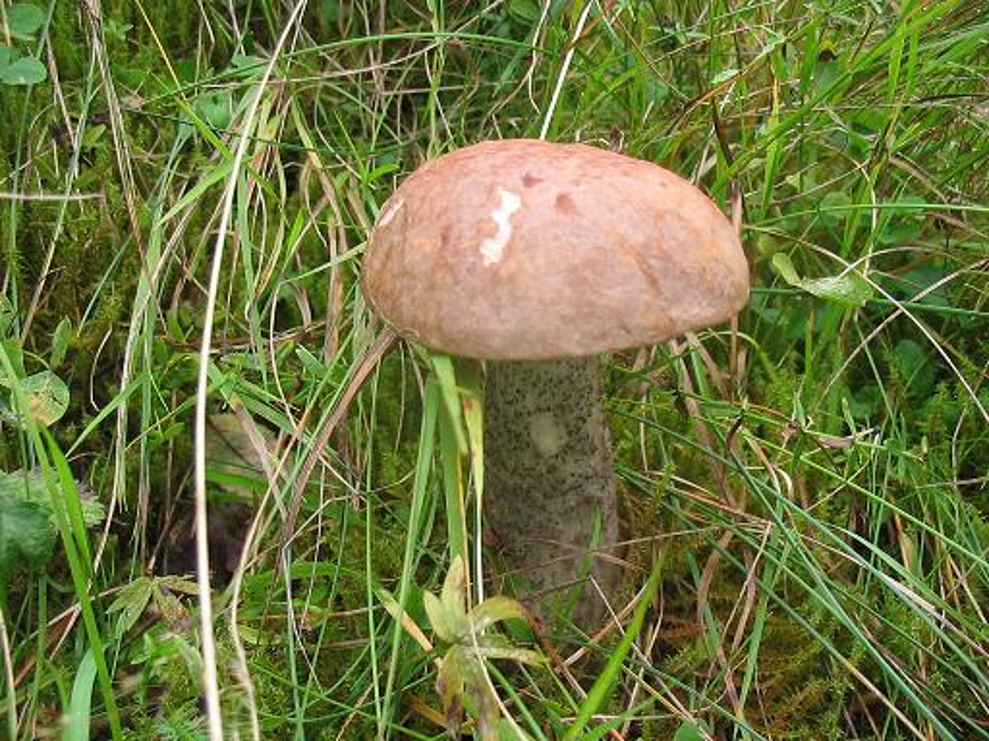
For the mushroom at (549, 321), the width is 11.3 cm.
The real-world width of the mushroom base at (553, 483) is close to 3.5 cm.
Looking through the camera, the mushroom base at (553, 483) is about 41.4 cm away.
